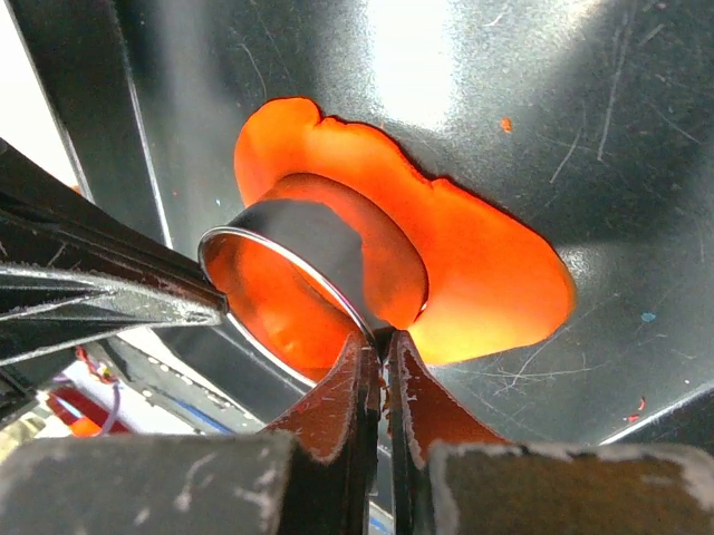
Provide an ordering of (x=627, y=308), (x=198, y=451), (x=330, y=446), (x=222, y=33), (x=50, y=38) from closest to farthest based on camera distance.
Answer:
(x=198, y=451) → (x=330, y=446) → (x=627, y=308) → (x=222, y=33) → (x=50, y=38)

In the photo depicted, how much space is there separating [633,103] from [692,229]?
0.029 meters

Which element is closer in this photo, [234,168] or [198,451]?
[198,451]

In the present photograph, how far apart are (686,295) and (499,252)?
0.145ft

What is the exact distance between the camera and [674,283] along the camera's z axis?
0.102 m

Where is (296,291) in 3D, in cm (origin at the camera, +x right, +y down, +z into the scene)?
(-2.2, 0.9, 18.2)

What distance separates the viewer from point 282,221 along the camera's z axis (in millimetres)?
133

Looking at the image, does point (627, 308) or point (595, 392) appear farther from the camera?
point (595, 392)

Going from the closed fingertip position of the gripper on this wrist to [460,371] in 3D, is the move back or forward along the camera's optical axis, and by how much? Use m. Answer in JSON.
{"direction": "forward", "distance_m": 0.027}

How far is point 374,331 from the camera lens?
0.128 meters

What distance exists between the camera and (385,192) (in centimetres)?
13.4

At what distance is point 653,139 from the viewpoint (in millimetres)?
86

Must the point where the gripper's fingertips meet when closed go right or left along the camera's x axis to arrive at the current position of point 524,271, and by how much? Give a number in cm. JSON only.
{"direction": "right", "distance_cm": 3.5}

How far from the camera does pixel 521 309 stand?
0.436 ft

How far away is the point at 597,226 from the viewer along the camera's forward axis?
10.5cm

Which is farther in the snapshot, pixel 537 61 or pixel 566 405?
pixel 566 405

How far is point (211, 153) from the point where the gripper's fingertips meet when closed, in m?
0.091

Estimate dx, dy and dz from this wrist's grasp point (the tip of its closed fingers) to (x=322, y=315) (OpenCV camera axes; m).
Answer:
(-0.021, -0.003, 0.034)

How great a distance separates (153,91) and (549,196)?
0.458 feet

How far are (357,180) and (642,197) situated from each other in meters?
0.073

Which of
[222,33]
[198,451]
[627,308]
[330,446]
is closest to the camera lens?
[198,451]

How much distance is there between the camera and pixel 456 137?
0.368 ft

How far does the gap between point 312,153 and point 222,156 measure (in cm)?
4.7

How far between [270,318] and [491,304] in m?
0.082

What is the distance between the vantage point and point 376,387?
101 mm

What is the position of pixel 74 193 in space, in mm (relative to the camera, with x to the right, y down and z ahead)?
(-81, -21, 145)

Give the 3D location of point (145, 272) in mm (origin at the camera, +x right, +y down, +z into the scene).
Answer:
(-64, 2, 153)
